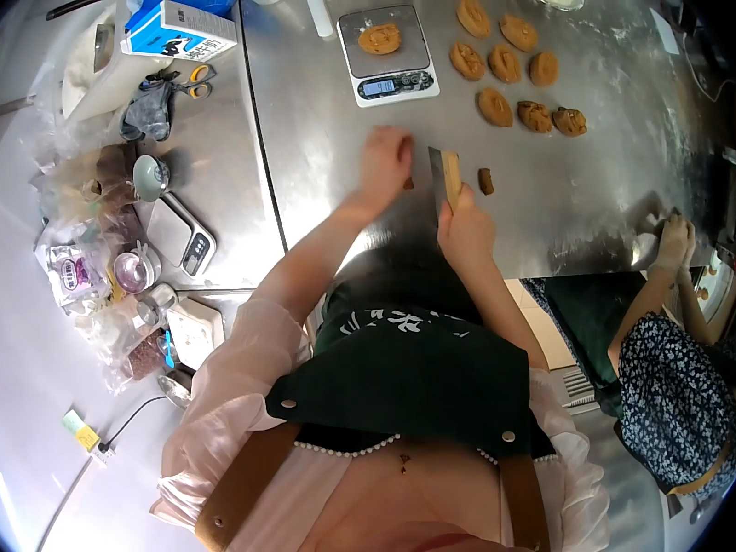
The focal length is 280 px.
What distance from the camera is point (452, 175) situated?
0.341 meters

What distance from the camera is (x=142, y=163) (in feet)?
1.461

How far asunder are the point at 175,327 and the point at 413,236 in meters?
0.640

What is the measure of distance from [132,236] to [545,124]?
0.954 m

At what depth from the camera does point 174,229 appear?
54.1 cm

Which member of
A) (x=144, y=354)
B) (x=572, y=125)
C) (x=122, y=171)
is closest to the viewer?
(x=572, y=125)

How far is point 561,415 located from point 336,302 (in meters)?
0.409

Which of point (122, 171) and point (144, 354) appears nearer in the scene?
point (122, 171)

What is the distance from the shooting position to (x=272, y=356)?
0.260 m

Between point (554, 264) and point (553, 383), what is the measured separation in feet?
4.537

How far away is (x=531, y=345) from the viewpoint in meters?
0.328

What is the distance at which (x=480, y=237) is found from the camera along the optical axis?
1.133 ft

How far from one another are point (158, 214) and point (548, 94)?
2.811 feet

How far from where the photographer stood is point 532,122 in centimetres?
34.8

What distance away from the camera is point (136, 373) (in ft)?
2.088

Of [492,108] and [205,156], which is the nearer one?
[492,108]

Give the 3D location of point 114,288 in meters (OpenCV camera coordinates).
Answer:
(-0.678, 0.031, 0.530)

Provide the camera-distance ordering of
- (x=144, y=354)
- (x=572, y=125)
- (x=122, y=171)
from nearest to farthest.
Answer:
(x=572, y=125)
(x=122, y=171)
(x=144, y=354)

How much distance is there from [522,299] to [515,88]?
1.258 m

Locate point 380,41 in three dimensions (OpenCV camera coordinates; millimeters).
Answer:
(24, -328, 295)

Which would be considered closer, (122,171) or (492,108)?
(492,108)

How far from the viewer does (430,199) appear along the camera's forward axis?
48.1 centimetres

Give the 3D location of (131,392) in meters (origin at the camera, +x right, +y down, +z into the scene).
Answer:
(-0.915, 0.461, 0.743)
